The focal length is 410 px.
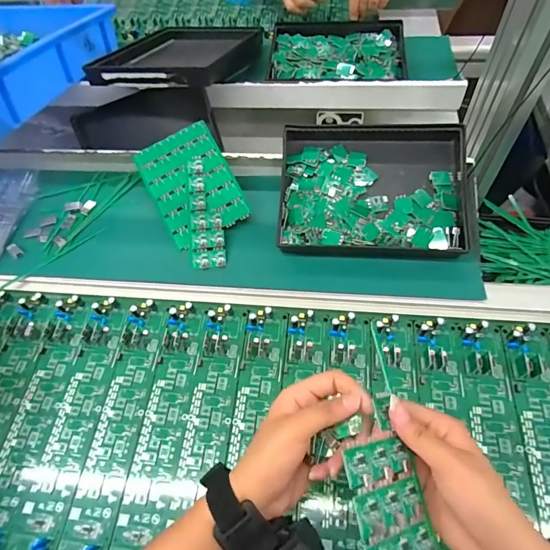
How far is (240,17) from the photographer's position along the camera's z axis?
88.7 cm

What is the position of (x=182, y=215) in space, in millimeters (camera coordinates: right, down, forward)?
(-129, -83, 568)

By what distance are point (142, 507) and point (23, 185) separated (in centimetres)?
50.5

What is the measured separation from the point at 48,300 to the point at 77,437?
19.6 centimetres

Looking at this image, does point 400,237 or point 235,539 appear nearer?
point 235,539

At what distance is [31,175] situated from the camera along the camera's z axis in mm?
632

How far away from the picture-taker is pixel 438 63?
70.8 centimetres

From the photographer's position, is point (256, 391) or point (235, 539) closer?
point (235, 539)

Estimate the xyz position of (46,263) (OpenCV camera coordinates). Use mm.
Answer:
(-320, -16, 572)

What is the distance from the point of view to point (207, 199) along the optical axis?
0.569 meters

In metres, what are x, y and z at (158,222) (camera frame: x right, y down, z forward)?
(-0.165, -0.075, 0.580)

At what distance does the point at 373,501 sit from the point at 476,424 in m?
0.216

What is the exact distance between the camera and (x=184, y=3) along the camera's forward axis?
3.132ft

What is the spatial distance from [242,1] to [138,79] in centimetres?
48.9

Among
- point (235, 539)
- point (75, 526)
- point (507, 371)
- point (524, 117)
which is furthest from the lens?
point (524, 117)

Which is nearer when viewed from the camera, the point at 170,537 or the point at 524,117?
the point at 170,537

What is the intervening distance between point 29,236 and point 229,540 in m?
0.508

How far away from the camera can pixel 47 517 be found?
1.342 feet

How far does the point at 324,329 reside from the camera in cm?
49.1

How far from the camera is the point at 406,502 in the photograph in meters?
0.282

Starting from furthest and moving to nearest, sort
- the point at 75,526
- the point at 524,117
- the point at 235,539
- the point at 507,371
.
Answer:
the point at 524,117 → the point at 507,371 → the point at 75,526 → the point at 235,539

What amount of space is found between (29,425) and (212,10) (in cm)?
90.8

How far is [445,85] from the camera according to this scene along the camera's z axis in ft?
2.164
